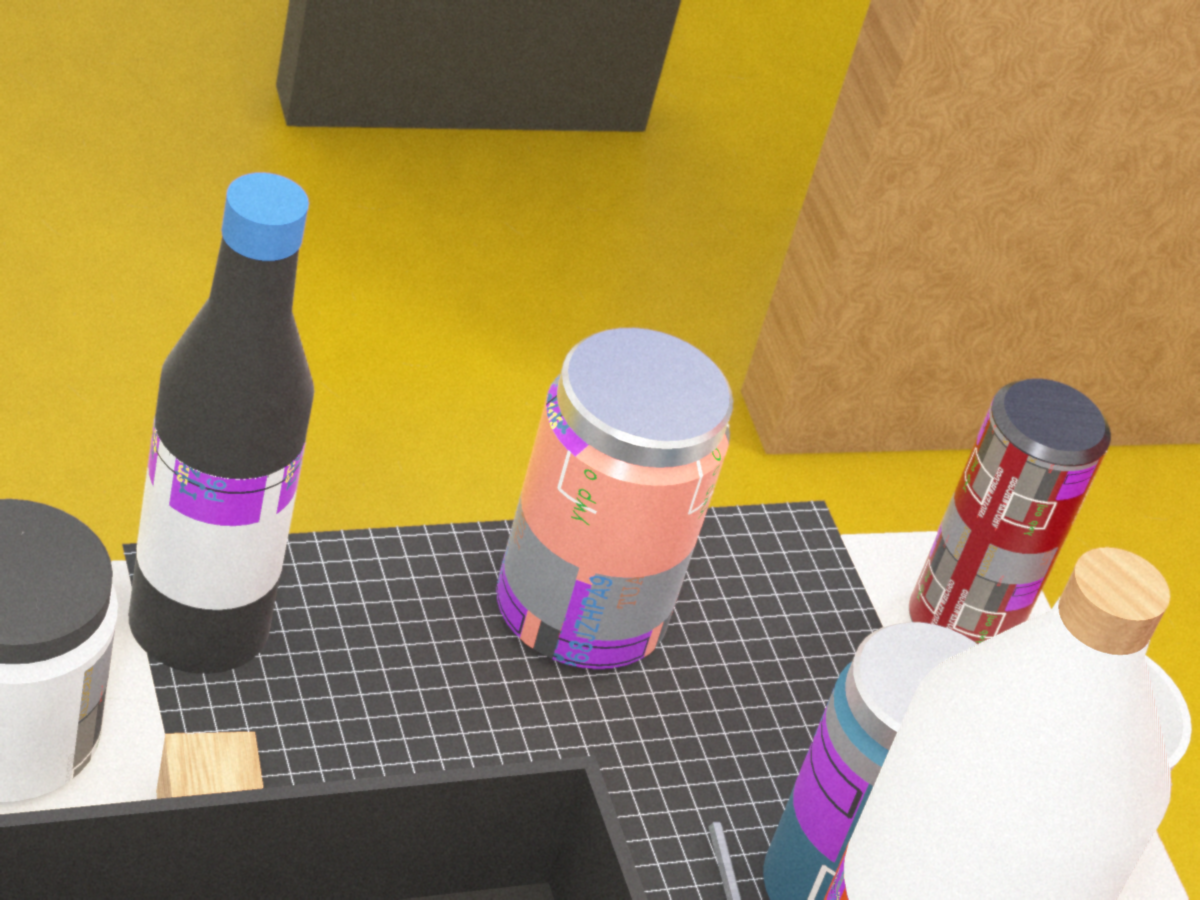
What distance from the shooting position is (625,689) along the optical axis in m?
1.173

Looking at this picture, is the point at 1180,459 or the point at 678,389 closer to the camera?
the point at 678,389

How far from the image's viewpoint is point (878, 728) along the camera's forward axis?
3.317 feet

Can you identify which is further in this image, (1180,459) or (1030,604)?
(1180,459)

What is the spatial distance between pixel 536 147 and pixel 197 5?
407mm

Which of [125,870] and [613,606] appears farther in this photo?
[613,606]

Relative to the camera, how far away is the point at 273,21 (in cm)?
295.3

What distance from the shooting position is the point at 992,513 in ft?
3.832

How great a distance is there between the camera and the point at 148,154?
274.3 centimetres

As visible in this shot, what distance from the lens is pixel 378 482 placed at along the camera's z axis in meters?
2.472

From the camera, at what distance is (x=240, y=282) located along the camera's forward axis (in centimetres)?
100.5

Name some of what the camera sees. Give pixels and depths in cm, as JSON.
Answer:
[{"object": "can", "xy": [1011, 509], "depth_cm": 116.1}, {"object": "bottle", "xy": [227, 446], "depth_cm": 104.0}]

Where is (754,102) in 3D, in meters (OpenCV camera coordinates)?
(0.173, -0.389, 3.034)

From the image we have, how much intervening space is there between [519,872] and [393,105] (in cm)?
184.6

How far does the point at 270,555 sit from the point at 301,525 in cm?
132.2

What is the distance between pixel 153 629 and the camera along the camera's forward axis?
112.0 centimetres

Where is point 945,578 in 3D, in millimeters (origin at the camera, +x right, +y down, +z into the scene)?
(154, 57, 1204)

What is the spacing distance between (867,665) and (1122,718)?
7.84 inches
